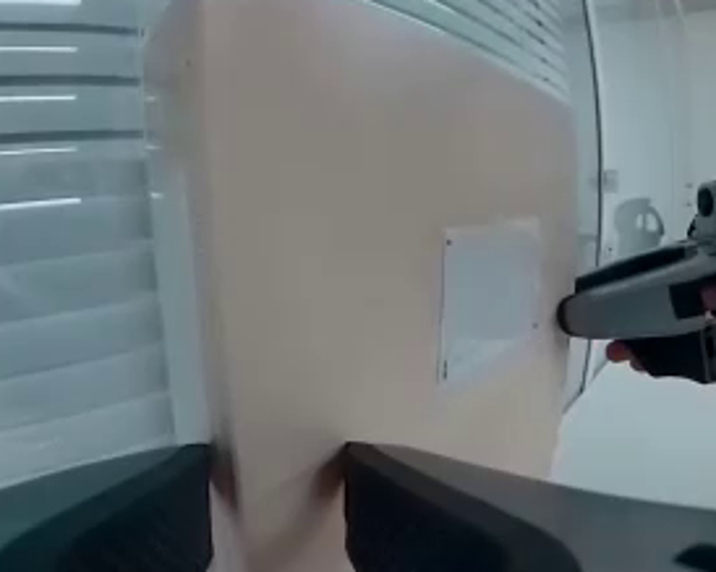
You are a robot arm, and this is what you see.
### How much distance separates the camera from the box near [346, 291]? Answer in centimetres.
10.5 centimetres.

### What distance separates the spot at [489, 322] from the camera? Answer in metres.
0.147 metres.

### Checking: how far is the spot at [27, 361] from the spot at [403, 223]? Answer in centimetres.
13.9 centimetres.

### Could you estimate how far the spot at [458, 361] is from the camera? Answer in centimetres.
13.7 centimetres.

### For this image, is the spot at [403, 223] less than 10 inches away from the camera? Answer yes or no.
Yes.

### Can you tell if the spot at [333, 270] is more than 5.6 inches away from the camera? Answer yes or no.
No.

